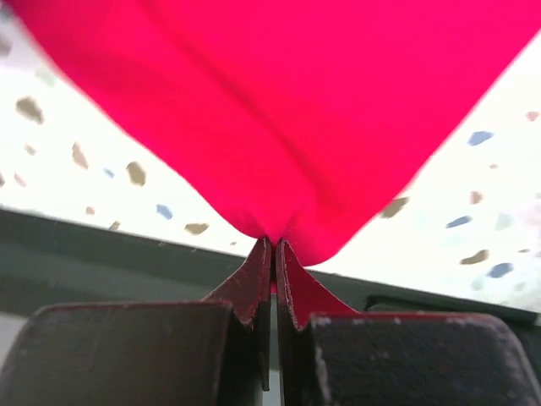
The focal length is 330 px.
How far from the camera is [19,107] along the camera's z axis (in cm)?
21.5

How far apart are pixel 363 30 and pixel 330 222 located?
0.373 feet

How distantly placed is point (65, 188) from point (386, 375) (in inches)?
10.51

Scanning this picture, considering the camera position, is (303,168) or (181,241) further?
(181,241)

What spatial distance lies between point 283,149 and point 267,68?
0.151 ft

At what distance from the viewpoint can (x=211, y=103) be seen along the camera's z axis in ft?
0.64

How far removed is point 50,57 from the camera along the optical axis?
19.6cm

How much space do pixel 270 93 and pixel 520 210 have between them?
0.18 meters

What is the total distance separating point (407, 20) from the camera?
0.17 metres

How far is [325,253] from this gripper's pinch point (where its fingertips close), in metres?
0.09

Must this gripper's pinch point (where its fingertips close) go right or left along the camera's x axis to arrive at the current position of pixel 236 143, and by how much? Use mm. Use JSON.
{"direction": "left", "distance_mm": 23}

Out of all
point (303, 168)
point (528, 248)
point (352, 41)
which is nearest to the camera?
point (352, 41)

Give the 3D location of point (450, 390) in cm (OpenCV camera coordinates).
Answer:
(1.5, 1.6, 2.9)

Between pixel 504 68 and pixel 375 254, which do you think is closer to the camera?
pixel 504 68

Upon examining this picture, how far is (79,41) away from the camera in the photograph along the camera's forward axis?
189mm

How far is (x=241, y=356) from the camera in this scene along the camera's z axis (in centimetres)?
4.9

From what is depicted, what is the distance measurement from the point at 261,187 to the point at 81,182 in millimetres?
135

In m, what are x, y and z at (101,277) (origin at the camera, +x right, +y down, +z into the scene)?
(-0.144, 0.057, 0.269)

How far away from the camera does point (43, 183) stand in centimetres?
23.9

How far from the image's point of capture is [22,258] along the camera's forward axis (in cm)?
26.8

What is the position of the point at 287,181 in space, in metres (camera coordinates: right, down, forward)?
(0.006, -0.016, 0.202)

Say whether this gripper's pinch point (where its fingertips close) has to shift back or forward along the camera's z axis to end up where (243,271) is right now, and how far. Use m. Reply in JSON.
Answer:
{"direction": "back", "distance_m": 0.045}

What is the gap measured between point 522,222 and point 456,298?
0.07 meters

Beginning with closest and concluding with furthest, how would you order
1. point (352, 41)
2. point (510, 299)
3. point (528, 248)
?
point (352, 41) → point (528, 248) → point (510, 299)

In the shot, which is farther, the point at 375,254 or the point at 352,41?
the point at 375,254

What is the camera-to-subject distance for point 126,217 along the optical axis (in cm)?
24.6

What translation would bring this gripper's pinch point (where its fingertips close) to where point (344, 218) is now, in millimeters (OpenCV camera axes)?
(46, -11, 73)
